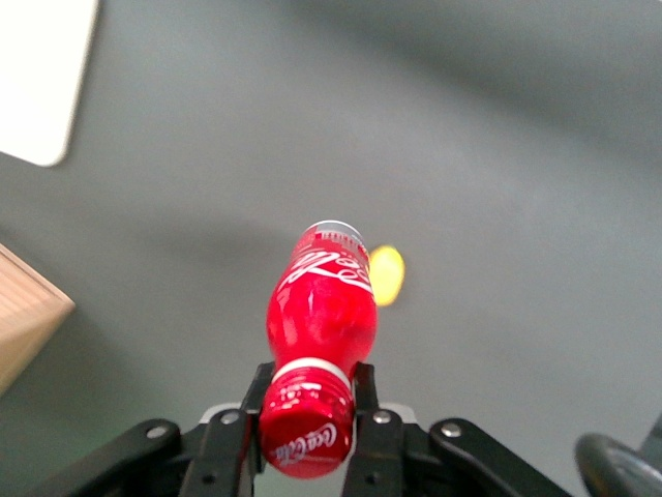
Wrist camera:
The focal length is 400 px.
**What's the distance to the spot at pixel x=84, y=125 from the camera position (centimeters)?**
54.0 centimeters.

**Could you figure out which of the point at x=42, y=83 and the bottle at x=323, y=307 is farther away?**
The point at x=42, y=83.

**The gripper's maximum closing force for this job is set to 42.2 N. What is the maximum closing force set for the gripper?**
The maximum closing force is set to 42.2 N.

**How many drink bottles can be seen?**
One bottle.

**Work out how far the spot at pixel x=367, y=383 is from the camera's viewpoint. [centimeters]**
13.1 centimeters.

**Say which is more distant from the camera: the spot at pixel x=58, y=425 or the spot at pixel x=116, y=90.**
The spot at pixel x=58, y=425.

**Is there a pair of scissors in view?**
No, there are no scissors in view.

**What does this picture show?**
A black gripper holds a red Coca-Cola bottle above a plain grey surface, with a yellow object behind it and parts of a wooden item and a white item at the left edge.

